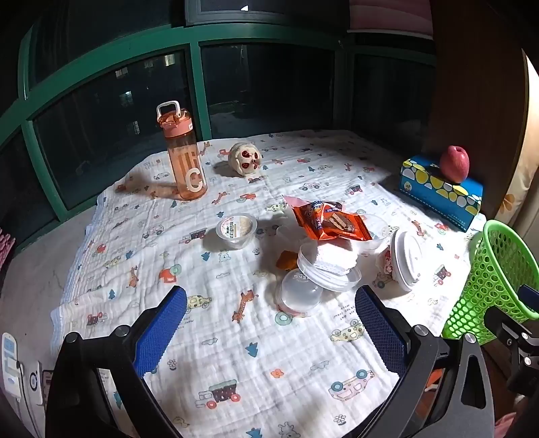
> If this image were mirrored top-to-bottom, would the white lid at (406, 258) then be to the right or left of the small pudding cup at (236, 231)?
Right
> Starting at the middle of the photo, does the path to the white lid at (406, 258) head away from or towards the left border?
Away from
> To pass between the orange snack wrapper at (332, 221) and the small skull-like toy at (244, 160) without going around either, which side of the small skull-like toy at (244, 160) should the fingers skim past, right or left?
Right
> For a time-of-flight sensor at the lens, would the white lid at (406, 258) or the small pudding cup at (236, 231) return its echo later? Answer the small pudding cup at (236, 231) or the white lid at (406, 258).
The small pudding cup
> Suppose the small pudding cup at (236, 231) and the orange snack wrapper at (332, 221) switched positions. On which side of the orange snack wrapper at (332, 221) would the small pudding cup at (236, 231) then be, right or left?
Right
